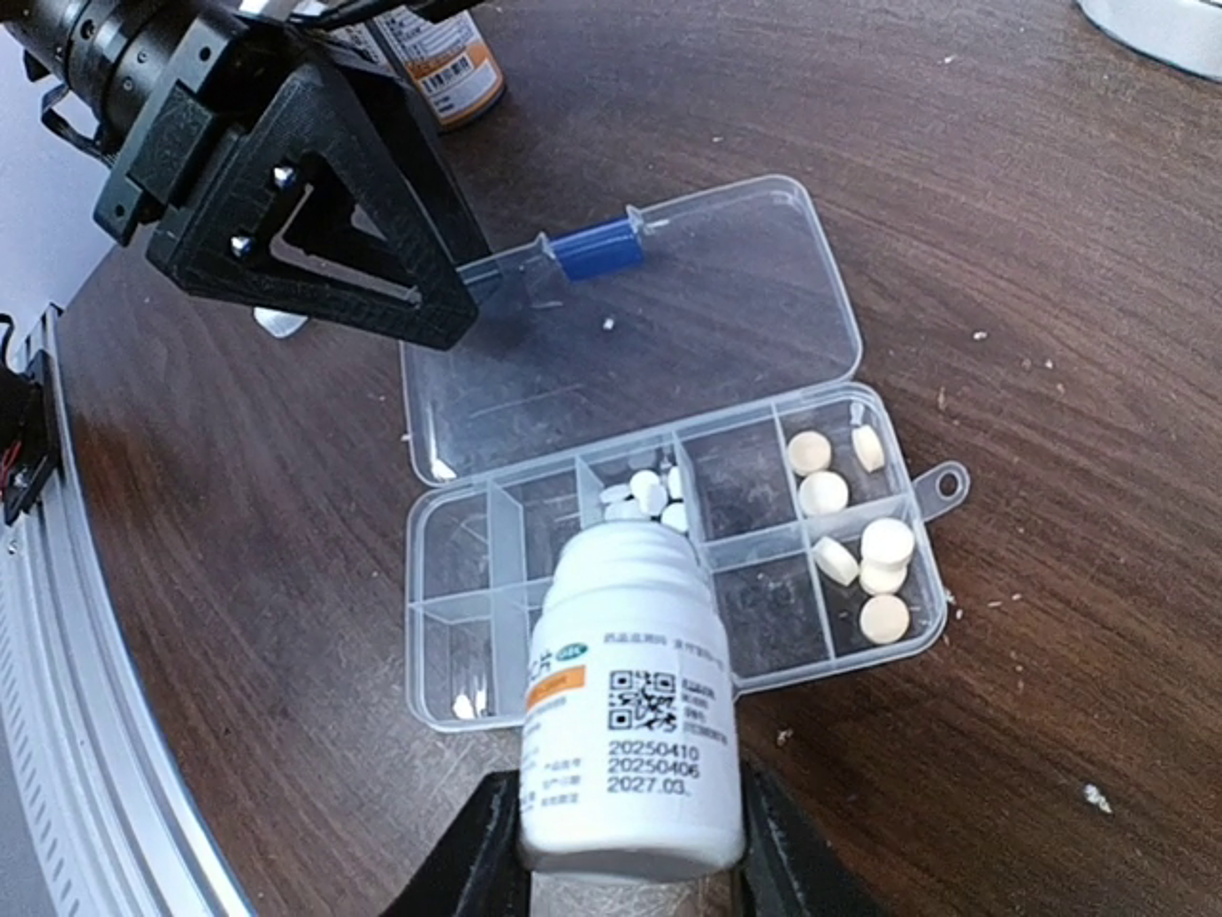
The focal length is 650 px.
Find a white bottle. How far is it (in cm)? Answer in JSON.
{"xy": [631, 736], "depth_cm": 7.8}
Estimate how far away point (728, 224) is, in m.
0.208
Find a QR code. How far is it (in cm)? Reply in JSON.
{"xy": [642, 696], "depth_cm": 8.2}
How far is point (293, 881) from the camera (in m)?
0.150
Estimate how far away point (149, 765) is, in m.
0.185
